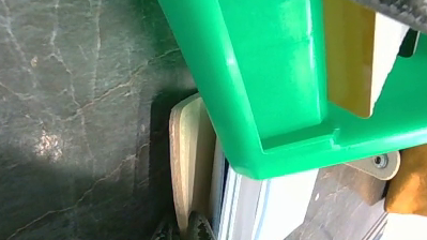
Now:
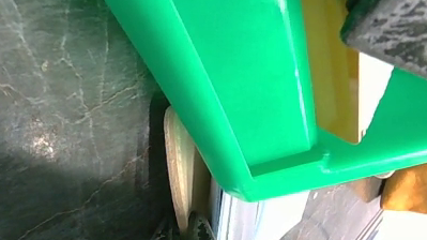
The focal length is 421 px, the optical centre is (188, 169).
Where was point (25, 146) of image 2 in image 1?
[14, 142]
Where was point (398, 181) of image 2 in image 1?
[402, 183]
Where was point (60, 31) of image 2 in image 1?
[49, 26]
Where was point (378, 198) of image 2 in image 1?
[382, 201]
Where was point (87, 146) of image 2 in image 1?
[79, 143]
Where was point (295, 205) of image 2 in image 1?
[296, 206]
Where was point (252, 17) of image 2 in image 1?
moved
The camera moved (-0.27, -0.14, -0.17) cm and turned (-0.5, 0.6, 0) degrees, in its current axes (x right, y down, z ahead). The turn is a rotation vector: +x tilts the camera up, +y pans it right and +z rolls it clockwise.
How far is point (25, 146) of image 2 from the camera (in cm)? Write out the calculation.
Match in image 1: (14, 142)
Lens distortion: small
Corrected for the turn = (14, 142) rotated by (0.5, -0.6, 0) degrees = (9, 138)
Shift in x = 9 - 25 = -16 px
Pixels from centre = 9 - 188 = -179 px
Depth = (focal length * move right - pixels from centre * move ahead) / shift = (421 * (-0.27) - (-179) * (-0.17)) / (-16) = (-113.67 - 30.43) / (-16) = -144.1 / (-16) = 9.0 cm
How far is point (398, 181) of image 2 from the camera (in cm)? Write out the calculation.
Match in image 1: (402, 183)
Lens distortion: small
Corrected for the turn = (402, 183) rotated by (0.5, -0.6, 0) degrees = (396, 179)
Shift in x = 396 - 398 = -2 px, too small to triangulate
Estimated depth ≈ 57.7 cm
